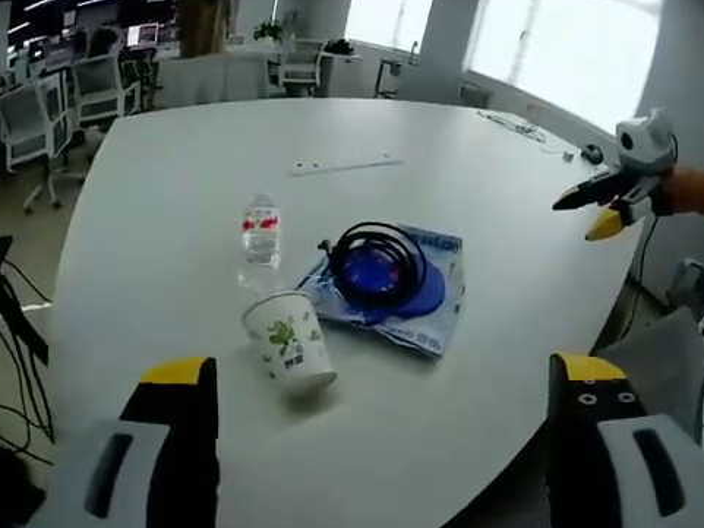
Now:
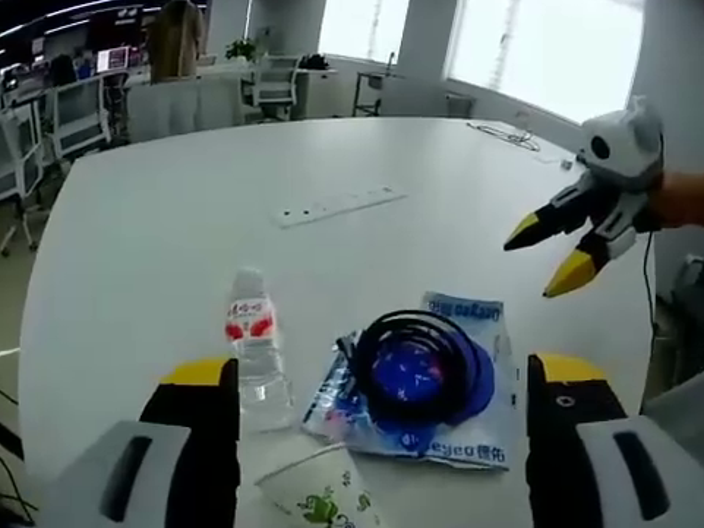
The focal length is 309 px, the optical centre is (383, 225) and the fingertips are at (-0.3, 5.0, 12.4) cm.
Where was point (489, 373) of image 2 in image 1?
[437, 284]
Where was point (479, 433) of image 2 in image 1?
[424, 329]
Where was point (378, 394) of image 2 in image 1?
[347, 282]
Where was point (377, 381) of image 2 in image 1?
[348, 274]
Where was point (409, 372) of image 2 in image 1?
[374, 272]
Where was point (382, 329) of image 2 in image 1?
[356, 237]
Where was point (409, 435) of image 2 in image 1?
[365, 313]
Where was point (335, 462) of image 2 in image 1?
[300, 304]
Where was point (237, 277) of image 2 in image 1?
[254, 197]
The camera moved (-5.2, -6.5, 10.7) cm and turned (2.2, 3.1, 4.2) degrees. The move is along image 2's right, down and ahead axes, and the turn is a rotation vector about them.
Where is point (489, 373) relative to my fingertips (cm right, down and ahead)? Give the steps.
In image 1: (437, 284)
Lens distortion: too large to triangulate
Estimated depth ~ 28.5 cm
Right of the camera ~ 11.2 cm
Down from the camera ~ 15.7 cm
Offset = (right, down, depth) - fingertips = (11.2, 15.7, 28.5) - (-0.3, 5.0, 12.4) = (11.5, 10.7, 16.1) cm
Between the fingers? no
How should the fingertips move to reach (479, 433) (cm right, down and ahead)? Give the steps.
In image 1: (424, 329)
Lens distortion: too large to triangulate
Estimated depth ~ 22.6 cm
Right of the camera ~ 8.8 cm
Down from the camera ~ 19.1 cm
Offset = (right, down, depth) - fingertips = (8.8, 19.1, 22.6) - (-0.3, 5.0, 12.4) = (9.1, 14.1, 10.2) cm
Between the fingers? no
